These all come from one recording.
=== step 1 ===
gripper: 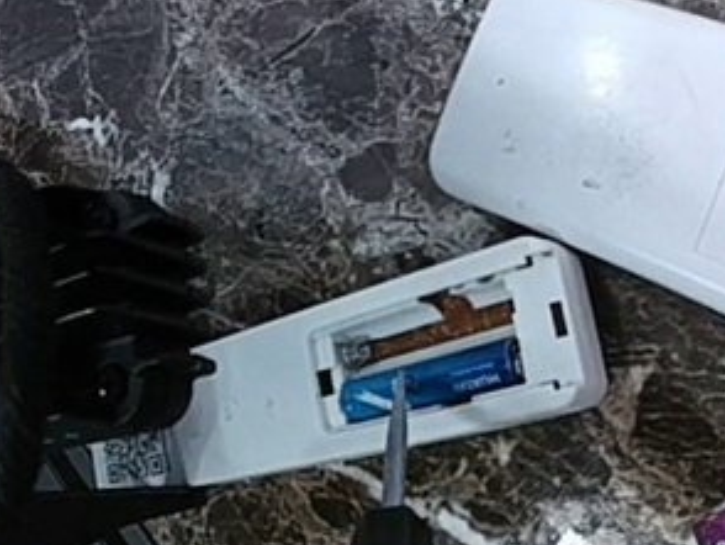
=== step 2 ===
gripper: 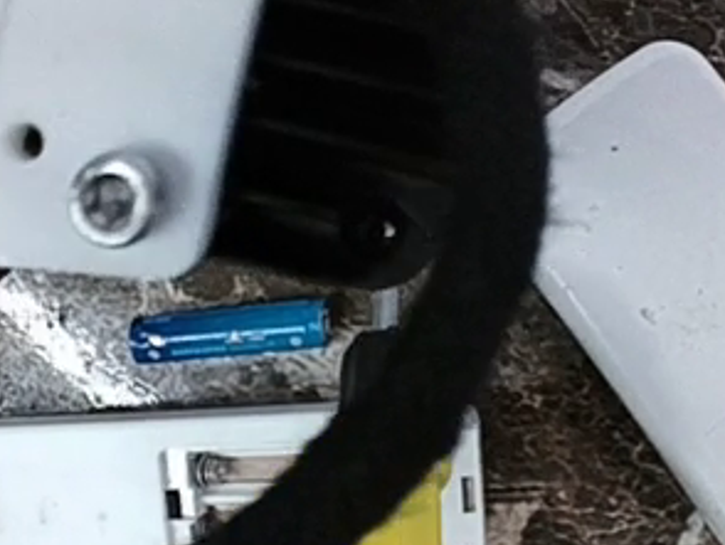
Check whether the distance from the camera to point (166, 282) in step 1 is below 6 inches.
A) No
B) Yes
B

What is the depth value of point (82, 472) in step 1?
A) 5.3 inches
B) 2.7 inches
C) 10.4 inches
C

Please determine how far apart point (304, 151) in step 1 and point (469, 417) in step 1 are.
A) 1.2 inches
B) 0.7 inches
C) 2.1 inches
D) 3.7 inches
D

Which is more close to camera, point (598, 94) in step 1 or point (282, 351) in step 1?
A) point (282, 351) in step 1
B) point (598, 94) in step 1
B

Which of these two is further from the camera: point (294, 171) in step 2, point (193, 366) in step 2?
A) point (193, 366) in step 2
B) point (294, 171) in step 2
A

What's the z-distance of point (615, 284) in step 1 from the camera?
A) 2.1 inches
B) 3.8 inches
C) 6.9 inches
C

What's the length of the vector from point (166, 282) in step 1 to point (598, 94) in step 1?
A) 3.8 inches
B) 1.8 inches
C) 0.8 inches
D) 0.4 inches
A

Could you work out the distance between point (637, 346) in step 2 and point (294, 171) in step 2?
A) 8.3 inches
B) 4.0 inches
B

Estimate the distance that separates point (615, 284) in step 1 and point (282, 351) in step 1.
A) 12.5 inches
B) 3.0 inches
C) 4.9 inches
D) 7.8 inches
B

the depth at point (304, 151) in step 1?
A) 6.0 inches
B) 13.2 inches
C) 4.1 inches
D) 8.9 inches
D

